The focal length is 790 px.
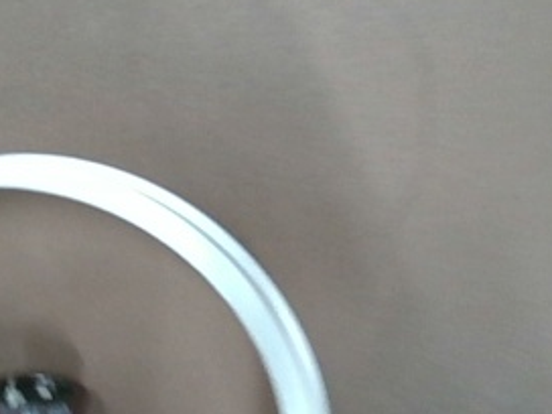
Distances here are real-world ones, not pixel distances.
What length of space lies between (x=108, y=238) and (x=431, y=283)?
8.4 centimetres

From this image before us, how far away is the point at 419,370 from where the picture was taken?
20.7 cm

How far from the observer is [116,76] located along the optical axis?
200 mm

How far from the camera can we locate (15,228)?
0.21 metres

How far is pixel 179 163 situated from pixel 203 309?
39 mm

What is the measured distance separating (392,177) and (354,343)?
0.144 feet

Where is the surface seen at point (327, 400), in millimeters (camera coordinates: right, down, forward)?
(13, 52, 209)

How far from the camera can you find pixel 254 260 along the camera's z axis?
20.5 centimetres

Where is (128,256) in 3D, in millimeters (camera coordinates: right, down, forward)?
(-39, 13, 206)

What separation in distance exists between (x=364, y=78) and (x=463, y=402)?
0.284ft

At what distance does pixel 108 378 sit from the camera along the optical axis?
0.693ft

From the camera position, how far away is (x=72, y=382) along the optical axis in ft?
0.69

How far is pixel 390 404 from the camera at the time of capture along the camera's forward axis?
209 millimetres

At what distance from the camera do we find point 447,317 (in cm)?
20.5

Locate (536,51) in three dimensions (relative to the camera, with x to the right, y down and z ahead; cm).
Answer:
(6.0, -3.6, 19.7)

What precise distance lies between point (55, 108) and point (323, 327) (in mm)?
90

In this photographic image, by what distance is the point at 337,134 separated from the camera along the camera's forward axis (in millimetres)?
200

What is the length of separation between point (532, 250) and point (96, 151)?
0.11 metres
